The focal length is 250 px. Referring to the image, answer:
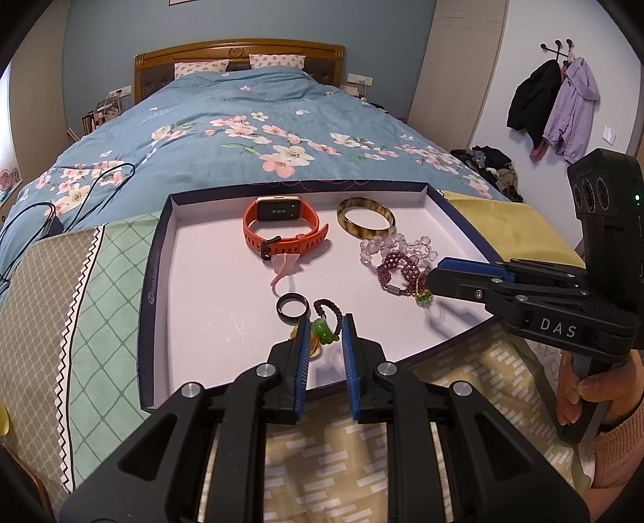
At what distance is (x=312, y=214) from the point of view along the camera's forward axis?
0.219 meters

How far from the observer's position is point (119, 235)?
0.183m

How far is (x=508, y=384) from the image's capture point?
140 millimetres

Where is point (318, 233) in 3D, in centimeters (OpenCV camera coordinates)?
(-0.5, -2.1, 20.1)

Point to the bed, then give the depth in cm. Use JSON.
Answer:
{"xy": [241, 120], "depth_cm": 62.3}

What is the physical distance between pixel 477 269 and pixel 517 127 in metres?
1.736

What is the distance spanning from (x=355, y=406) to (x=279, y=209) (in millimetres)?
185

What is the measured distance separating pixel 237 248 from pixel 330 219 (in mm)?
96

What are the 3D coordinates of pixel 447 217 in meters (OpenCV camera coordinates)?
(0.146, -0.050, 0.267)

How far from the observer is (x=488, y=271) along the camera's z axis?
0.148 metres

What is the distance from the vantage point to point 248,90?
1.232 meters

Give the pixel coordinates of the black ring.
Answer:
[292,307]

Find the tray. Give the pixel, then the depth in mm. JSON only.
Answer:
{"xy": [154, 281], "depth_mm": 136}

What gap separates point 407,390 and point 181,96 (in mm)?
1628

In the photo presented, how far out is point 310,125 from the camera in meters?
0.805

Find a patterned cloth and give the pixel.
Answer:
[100,305]

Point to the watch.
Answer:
(281, 229)

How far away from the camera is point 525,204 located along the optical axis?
1.398 ft

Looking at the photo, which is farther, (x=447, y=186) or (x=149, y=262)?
(x=447, y=186)

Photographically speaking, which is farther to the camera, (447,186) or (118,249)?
(447,186)

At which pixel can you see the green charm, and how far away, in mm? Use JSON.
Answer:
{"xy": [322, 330], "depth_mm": 128}

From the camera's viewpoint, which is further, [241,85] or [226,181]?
[241,85]

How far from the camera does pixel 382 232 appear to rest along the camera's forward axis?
0.230 metres
